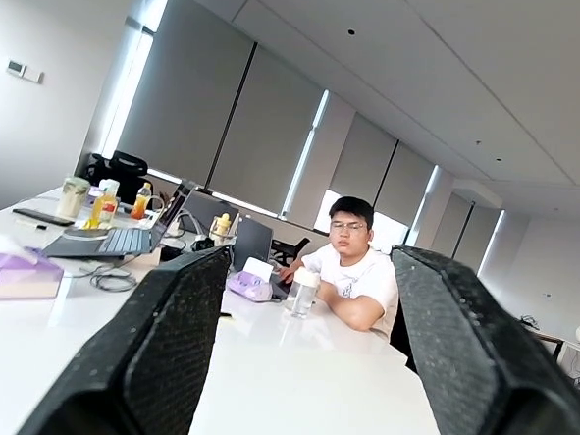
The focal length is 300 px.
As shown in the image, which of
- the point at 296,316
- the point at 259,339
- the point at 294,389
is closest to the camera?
the point at 294,389

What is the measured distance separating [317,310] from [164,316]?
3.481ft

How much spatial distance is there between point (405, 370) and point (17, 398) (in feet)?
2.623

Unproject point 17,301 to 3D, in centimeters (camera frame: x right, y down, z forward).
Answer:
(-46.0, 14.3, 51.5)

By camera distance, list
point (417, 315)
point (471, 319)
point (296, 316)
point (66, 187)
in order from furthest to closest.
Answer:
point (66, 187) → point (296, 316) → point (417, 315) → point (471, 319)

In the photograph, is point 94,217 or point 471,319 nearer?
point 471,319

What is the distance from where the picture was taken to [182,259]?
0.081 meters

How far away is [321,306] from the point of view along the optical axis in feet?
3.766

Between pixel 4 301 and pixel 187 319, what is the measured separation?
63.0cm

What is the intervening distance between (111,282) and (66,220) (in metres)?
0.492

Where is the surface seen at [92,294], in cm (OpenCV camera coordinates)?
(-41.0, 16.0, 63.3)

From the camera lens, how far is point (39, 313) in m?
0.503

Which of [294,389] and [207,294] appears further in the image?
[294,389]

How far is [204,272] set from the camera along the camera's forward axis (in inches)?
3.20

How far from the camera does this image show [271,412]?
1.443 ft

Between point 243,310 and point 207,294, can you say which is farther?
point 243,310

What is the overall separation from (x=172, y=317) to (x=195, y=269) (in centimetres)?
1.5

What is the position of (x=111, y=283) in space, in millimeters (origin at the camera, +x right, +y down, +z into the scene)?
(-415, 154, 708)

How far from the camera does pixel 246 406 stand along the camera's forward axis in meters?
0.437

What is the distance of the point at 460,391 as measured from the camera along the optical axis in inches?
2.23

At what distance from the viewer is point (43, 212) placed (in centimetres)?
107.3

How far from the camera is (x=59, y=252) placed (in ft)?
2.507

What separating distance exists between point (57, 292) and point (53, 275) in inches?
1.43
